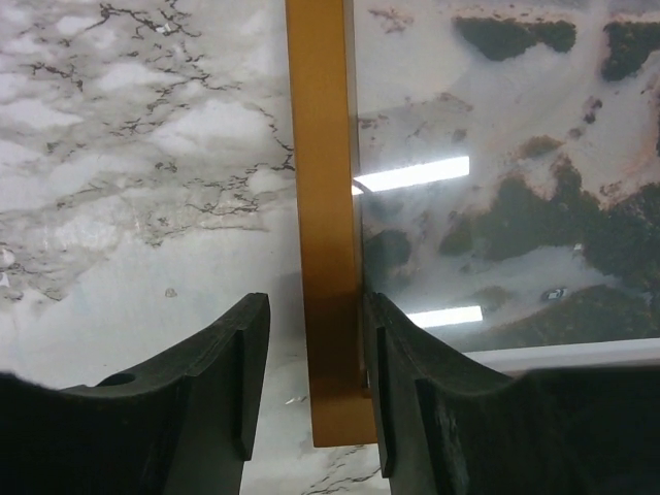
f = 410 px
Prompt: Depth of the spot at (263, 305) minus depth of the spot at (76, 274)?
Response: -30 mm

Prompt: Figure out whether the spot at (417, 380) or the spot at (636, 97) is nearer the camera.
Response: The spot at (417, 380)

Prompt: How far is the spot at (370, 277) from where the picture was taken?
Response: 161 mm

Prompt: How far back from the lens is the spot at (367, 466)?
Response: 180 mm

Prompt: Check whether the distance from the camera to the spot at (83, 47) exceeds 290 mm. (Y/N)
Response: N

